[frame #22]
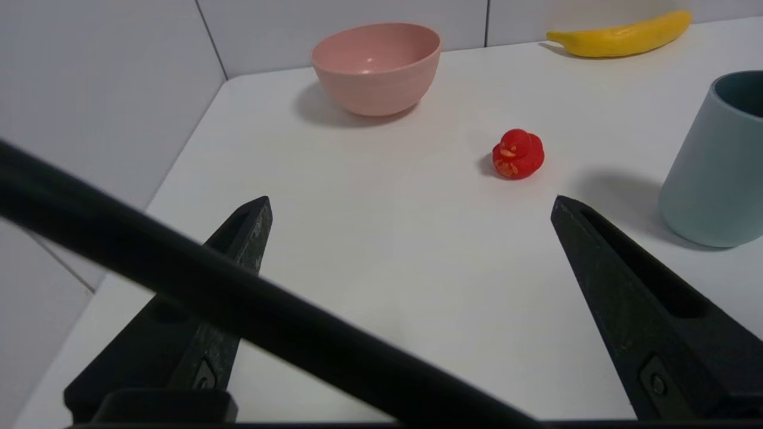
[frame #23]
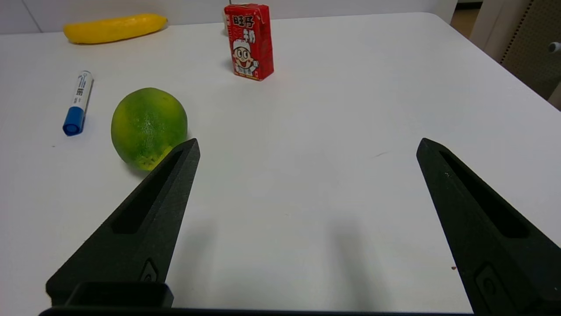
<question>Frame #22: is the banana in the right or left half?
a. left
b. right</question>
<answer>b. right</answer>
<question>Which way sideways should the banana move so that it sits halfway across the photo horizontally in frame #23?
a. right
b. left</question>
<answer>a. right</answer>
